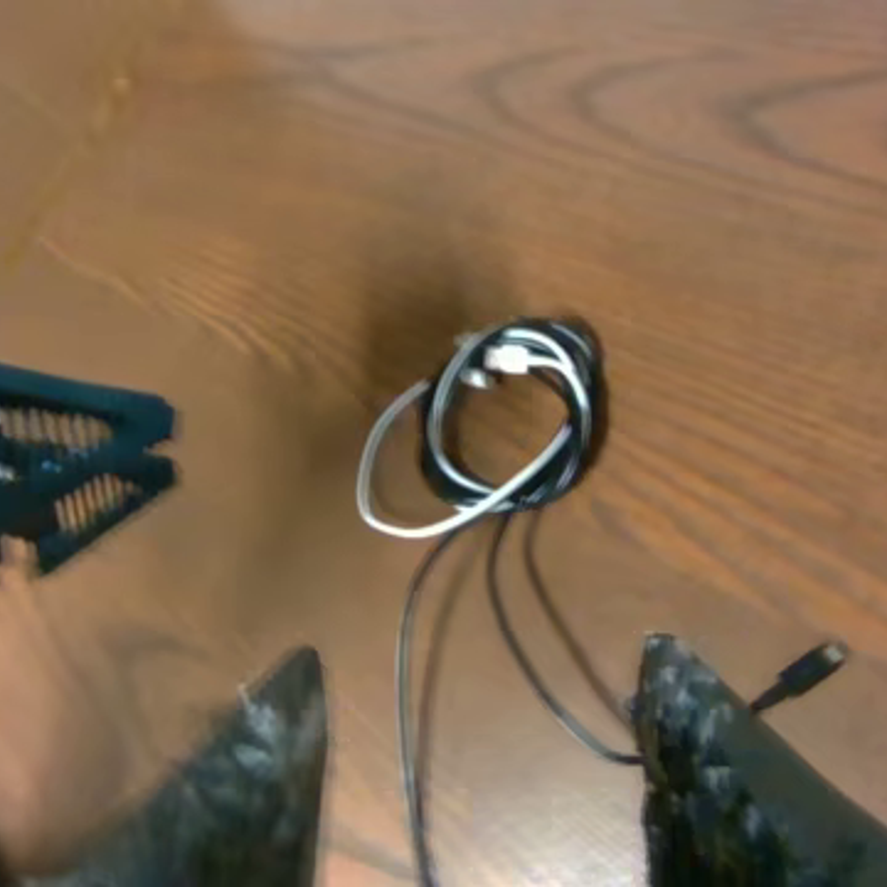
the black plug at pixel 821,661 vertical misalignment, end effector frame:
Down: 147 millimeters
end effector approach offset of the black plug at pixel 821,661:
189 millimeters
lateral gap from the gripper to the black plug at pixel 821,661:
Right: 145 millimeters
